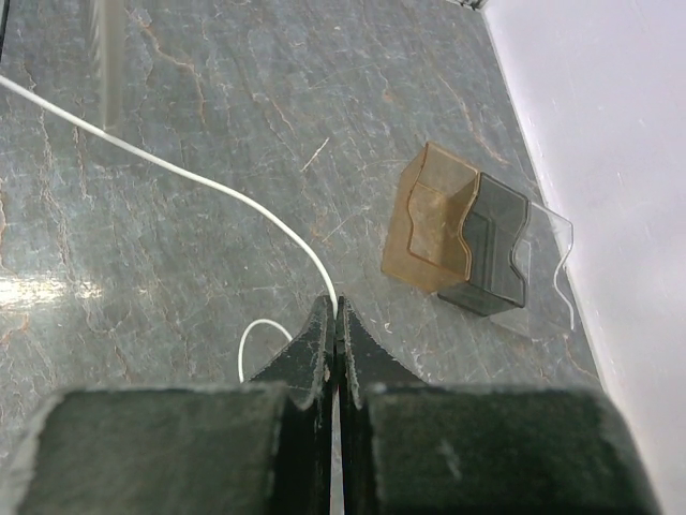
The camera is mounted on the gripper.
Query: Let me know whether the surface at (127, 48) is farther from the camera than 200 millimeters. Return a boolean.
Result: True
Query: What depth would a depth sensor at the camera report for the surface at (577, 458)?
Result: The camera is 31 millimeters from the surface at (577, 458).
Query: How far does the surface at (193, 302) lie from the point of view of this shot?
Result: That's 386 millimeters.
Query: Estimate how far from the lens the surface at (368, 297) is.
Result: 467 millimeters.
